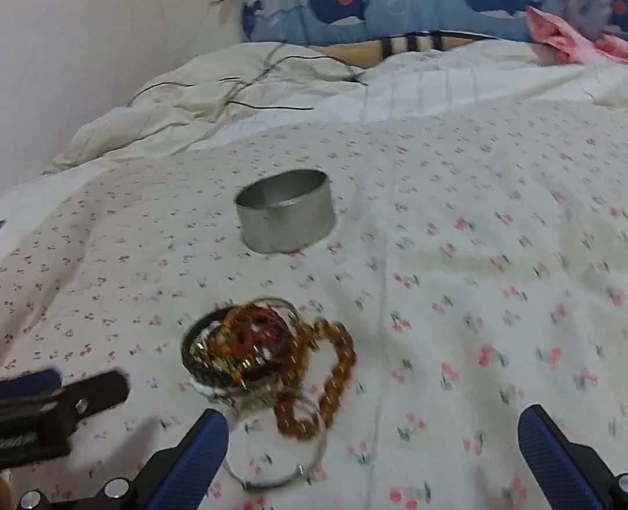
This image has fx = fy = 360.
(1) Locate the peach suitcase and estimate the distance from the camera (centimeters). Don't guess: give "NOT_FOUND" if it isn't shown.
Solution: NOT_FOUND
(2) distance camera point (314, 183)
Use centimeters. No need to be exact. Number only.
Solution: 39
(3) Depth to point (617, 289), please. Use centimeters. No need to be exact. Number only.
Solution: 17
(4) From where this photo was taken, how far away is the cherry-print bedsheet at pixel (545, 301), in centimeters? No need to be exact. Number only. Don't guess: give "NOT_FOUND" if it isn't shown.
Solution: 20
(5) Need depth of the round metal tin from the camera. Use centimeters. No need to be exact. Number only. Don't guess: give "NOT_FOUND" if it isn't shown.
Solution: 33
